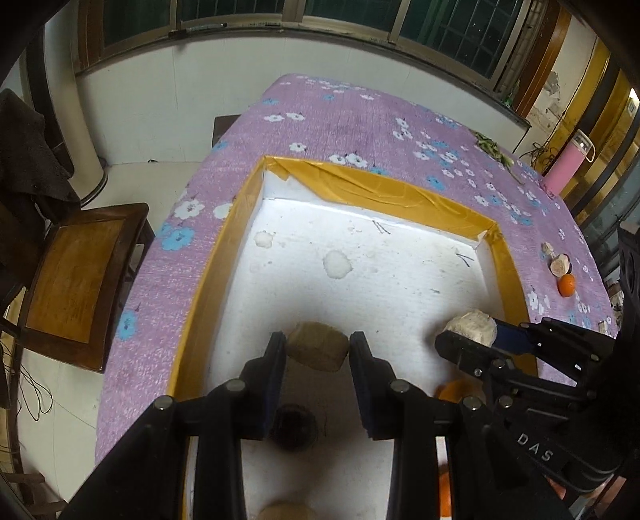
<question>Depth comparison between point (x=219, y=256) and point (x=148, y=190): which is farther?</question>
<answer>Point (x=148, y=190), by depth.</answer>
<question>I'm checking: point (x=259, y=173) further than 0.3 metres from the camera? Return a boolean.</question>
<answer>False</answer>
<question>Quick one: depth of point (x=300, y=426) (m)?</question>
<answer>Looks like 0.118 metres.</answer>
